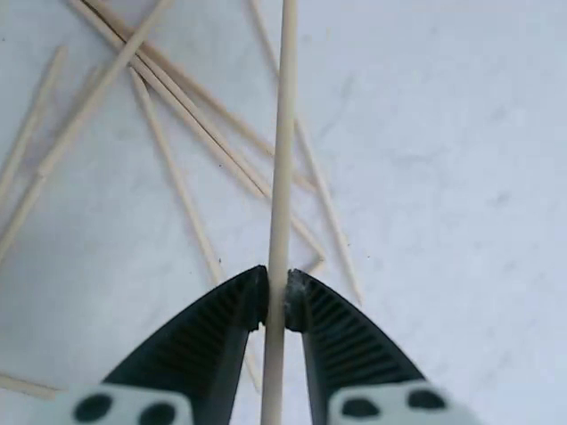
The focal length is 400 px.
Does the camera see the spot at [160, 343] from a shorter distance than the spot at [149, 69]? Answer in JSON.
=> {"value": true}
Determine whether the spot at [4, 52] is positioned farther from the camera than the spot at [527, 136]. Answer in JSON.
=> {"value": false}
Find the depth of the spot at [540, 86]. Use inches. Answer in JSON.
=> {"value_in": 9.6}
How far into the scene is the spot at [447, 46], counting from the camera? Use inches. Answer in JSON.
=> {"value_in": 9.3}
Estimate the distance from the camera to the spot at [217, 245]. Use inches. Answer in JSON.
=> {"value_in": 9.3}
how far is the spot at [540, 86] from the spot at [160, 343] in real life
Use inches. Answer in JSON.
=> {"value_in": 10.4}
